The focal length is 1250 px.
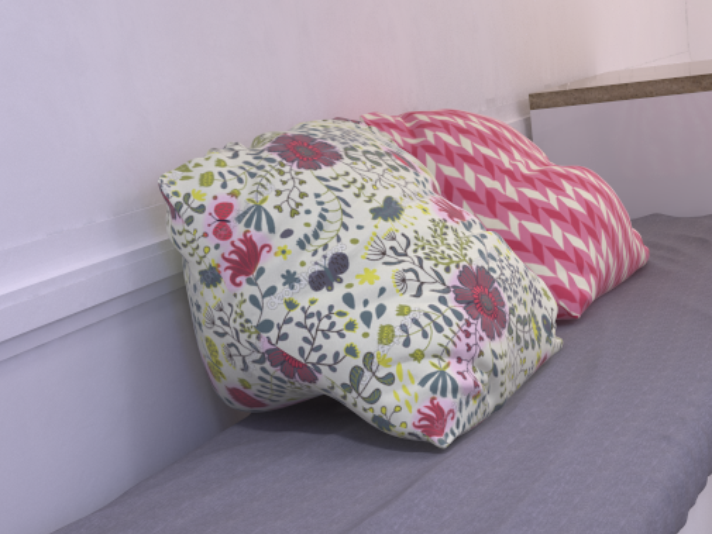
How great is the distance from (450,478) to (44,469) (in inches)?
20.9

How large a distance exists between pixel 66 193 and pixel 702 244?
1699 mm

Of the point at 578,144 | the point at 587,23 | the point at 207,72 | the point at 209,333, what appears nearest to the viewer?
the point at 209,333

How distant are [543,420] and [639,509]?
1.15 feet

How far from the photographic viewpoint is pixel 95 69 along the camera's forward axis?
1.77 m

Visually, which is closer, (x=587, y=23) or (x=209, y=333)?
(x=209, y=333)

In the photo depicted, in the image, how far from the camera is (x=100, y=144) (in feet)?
5.80

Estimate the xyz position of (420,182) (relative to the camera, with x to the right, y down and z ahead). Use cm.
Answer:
(10, -13, 193)

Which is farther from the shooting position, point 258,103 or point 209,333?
point 258,103

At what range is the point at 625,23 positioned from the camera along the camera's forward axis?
4.97 metres

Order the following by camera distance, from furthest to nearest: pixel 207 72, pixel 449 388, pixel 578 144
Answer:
pixel 578 144
pixel 207 72
pixel 449 388

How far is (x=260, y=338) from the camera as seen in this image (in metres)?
1.71

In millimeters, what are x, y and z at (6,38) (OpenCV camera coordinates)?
(-441, -286, 1598)

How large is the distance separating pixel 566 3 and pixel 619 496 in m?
2.97

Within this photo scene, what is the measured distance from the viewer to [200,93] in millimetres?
2023

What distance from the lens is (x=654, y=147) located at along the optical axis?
3.45 m

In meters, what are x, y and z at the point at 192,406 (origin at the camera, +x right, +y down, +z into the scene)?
(-0.26, 0.22, 1.95)

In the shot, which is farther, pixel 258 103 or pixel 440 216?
pixel 258 103

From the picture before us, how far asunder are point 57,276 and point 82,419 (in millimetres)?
204

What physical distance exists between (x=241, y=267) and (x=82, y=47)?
0.37 m

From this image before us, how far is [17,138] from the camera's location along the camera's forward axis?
1604 mm

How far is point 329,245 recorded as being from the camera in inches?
68.4

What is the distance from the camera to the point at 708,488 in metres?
1.85
